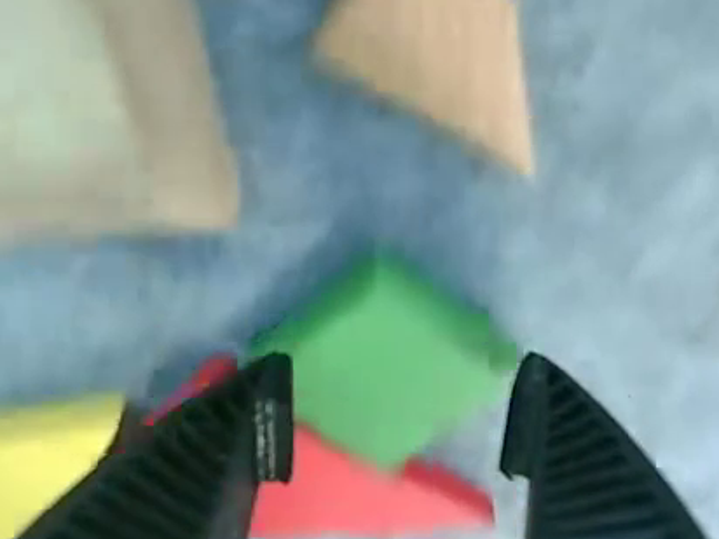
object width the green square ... 0.036 m
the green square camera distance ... 0.126 m
